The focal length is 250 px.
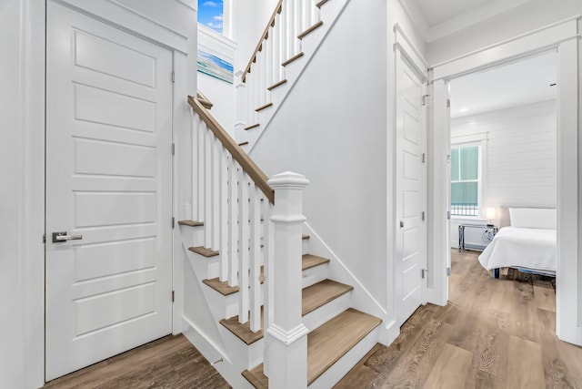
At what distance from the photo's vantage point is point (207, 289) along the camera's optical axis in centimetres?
167

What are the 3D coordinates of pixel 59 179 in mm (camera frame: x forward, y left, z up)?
(1509, 1398, 93)

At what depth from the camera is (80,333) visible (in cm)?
157

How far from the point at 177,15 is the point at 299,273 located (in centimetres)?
217

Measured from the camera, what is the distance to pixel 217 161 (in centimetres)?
178

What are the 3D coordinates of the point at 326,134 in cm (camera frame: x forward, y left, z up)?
(230, -33, 55)

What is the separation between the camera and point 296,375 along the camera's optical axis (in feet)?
3.83

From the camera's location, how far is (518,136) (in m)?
4.81

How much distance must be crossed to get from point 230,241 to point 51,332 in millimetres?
1165

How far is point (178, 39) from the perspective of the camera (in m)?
2.00

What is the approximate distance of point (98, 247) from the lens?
1638mm

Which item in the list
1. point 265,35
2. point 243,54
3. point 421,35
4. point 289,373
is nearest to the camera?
point 289,373

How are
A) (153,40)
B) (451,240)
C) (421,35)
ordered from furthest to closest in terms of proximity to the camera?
(451,240) > (421,35) > (153,40)

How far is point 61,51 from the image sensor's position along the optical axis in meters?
1.51

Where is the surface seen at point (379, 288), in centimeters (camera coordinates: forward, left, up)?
(191, -68, -72)

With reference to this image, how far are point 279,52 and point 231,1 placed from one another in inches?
92.6

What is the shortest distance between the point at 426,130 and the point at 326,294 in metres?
2.00

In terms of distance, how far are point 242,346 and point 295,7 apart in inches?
123

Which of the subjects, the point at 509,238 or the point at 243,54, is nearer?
the point at 509,238

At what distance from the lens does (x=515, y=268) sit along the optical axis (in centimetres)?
335

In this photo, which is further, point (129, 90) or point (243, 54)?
point (243, 54)

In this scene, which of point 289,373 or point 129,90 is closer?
point 289,373

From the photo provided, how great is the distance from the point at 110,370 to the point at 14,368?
455mm
